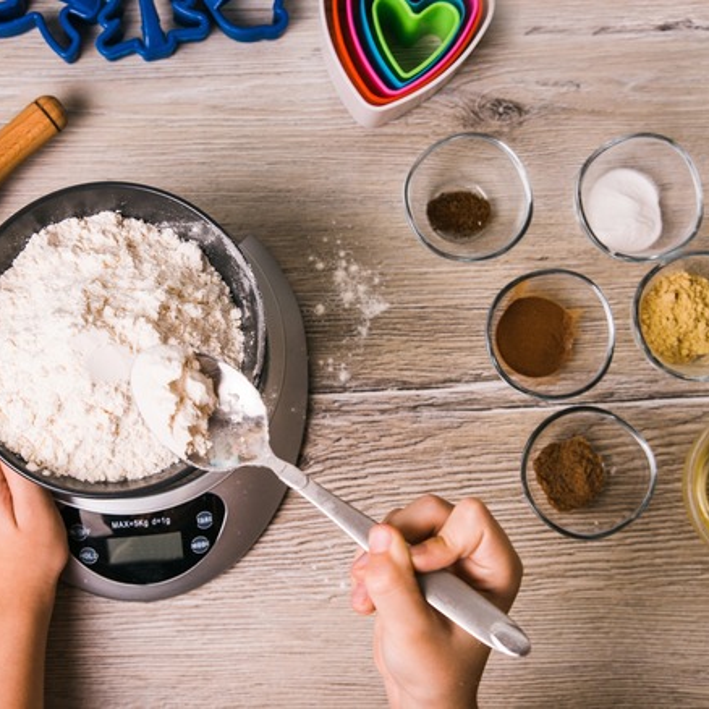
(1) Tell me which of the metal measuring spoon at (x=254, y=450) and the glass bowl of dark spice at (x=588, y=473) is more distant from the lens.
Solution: Looks like the glass bowl of dark spice.
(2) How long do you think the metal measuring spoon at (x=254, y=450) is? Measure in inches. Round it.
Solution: 9 in end to end.
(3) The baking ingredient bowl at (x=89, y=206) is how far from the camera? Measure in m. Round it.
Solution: The depth is 0.52 m.
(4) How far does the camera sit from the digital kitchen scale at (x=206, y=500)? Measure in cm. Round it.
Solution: About 56 cm from the camera.
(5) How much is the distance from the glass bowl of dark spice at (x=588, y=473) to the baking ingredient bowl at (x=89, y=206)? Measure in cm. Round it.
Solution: That's roughly 29 cm.
